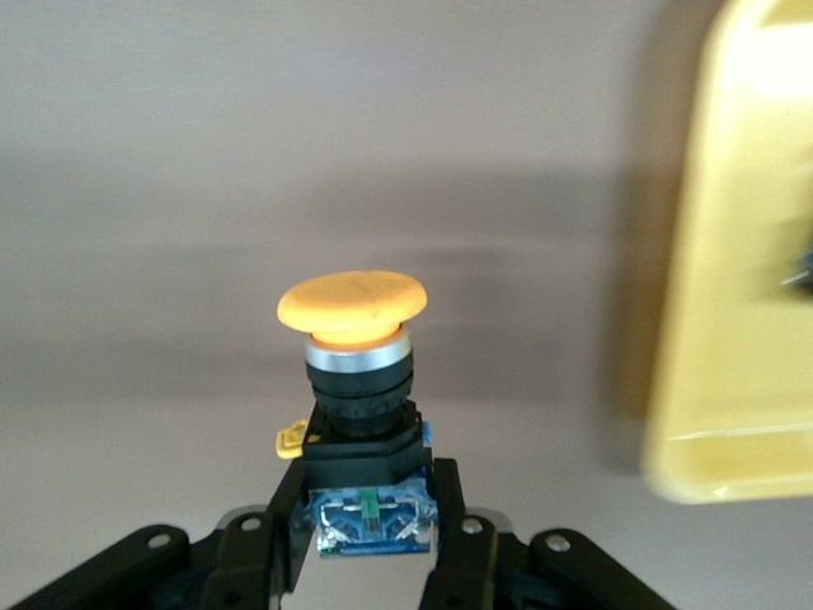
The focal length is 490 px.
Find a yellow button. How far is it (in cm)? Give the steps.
Pixel: (351, 308)
Endpoints: (277, 309), (422, 309)
Apparent size = 422 - 277 = 145 px
Physical size ≈ 4.0 cm
Depth = focal length * physical size / apparent size = 490 * 4.0 / 145 = 13.5 cm
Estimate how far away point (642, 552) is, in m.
0.323
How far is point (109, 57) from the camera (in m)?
0.205
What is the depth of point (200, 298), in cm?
24.4
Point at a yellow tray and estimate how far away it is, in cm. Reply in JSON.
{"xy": [729, 437], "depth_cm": 29.2}
